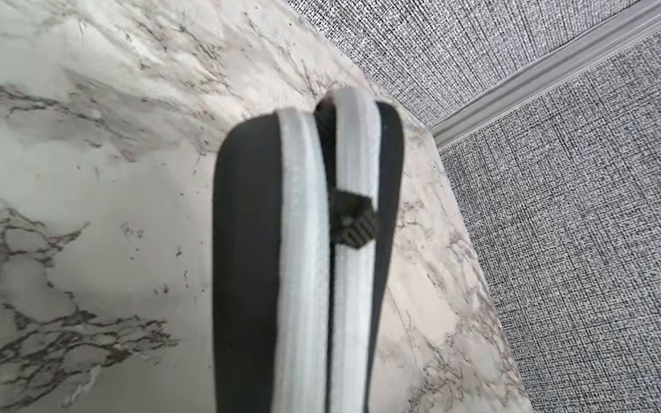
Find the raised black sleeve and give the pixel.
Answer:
(242, 293)

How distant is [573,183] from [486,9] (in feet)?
0.98

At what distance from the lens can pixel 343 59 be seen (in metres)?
0.47

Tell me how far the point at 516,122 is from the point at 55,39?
73.0 cm

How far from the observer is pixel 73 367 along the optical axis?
0.11 meters

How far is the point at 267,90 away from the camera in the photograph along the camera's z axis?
290 mm

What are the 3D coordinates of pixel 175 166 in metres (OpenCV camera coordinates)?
(-0.080, -0.019, 0.181)

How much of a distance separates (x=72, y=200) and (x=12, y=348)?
0.177 feet

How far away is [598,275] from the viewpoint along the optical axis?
2.020ft

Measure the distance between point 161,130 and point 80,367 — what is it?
0.11 metres

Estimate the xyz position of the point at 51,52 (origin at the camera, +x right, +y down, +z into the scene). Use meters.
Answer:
(-0.121, -0.062, 0.148)

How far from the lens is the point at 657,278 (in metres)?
0.58

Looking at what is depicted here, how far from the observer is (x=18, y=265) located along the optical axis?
0.11 metres

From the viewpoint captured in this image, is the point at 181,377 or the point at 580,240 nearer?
the point at 181,377

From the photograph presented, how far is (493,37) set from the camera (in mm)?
619

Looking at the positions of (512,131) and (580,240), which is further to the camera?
(512,131)

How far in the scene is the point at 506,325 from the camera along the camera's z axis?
65.8cm

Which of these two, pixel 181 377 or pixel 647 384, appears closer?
pixel 181 377
